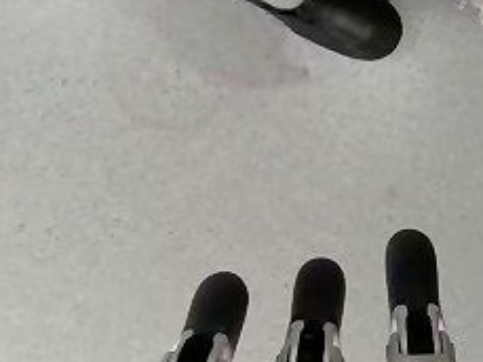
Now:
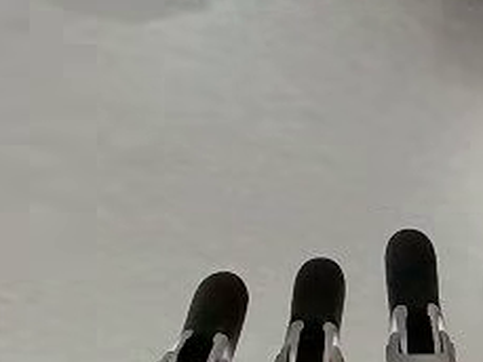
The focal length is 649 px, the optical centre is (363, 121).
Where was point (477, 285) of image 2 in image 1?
out of view
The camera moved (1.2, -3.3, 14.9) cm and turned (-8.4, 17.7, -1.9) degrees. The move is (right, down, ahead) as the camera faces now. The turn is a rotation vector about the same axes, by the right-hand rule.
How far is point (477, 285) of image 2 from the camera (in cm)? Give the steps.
In image 1: out of view, so can't triangulate
Estimated depth ≈ 70.8 cm
